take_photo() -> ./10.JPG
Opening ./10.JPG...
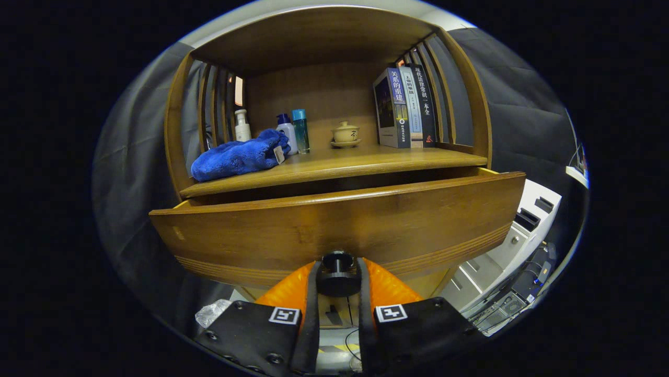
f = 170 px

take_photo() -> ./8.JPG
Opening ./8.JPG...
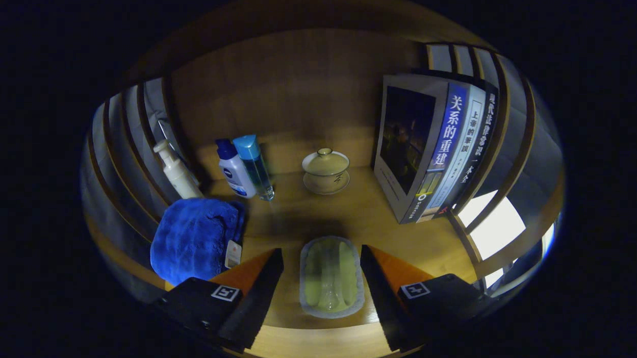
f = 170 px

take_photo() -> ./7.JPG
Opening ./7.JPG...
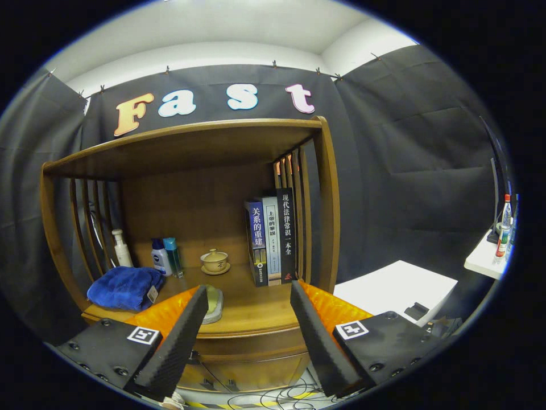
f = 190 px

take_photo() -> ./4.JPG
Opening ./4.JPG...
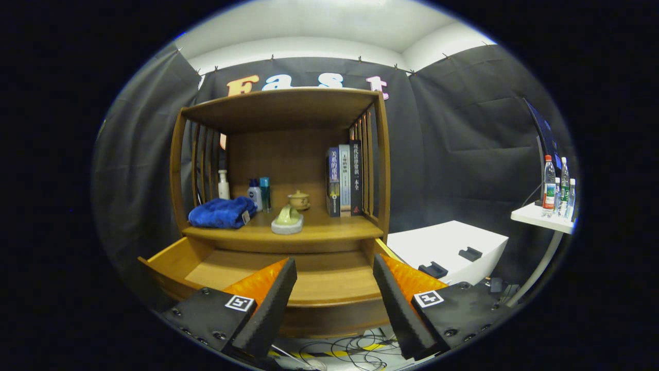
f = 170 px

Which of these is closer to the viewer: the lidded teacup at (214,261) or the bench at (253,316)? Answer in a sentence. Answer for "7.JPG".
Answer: The bench is closer.
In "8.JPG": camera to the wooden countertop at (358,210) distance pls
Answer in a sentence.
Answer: It's 29 centimetres away.
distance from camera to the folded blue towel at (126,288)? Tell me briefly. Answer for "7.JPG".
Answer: Close to 30 centimetres.
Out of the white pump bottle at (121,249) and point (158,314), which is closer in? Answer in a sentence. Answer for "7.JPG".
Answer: The nearer one is point (158,314).
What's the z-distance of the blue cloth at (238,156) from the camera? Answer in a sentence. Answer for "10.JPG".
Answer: The camera is 25 centimetres from the blue cloth at (238,156).
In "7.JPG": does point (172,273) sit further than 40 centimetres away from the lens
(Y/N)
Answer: Y
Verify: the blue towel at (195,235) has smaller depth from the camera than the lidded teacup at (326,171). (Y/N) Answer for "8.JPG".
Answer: Y
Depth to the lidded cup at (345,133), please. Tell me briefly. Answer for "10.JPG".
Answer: Maybe 47 centimetres.
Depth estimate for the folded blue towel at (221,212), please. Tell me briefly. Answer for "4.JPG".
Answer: Close to 39 centimetres.
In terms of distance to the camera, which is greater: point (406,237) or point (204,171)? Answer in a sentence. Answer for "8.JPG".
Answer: That's point (204,171).
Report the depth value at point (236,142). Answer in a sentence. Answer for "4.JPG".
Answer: It's 67 centimetres away.
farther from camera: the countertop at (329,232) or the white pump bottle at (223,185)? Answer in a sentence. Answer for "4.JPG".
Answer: The white pump bottle is the more distant one.
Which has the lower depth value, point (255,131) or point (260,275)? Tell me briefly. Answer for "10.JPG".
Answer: Looks like point (260,275).
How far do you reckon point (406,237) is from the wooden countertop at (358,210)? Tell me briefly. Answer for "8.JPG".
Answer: Approximately 10 centimetres.
